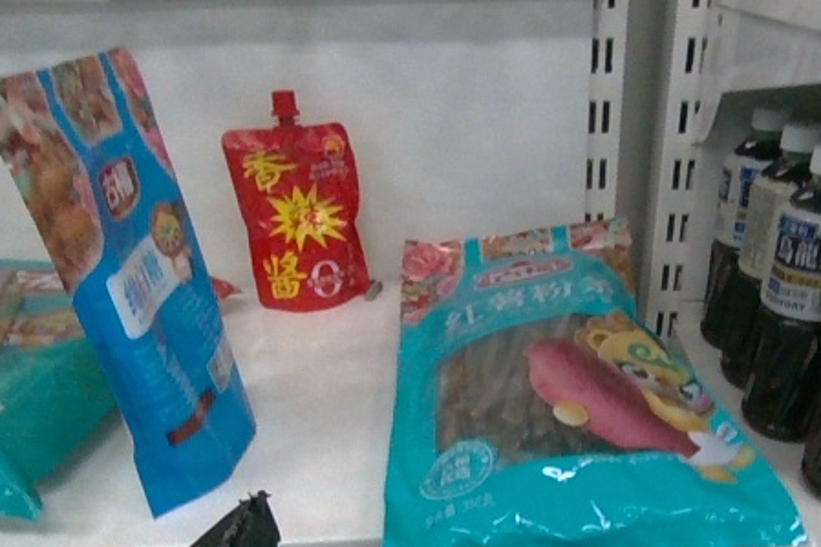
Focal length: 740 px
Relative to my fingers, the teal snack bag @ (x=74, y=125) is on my left.
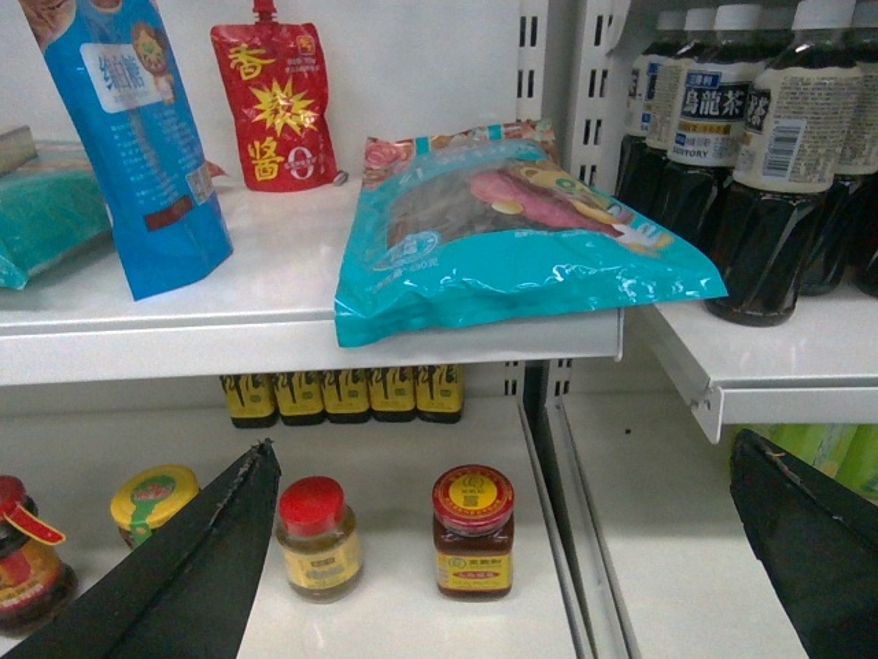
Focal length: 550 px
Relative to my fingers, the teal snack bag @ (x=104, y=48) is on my left.
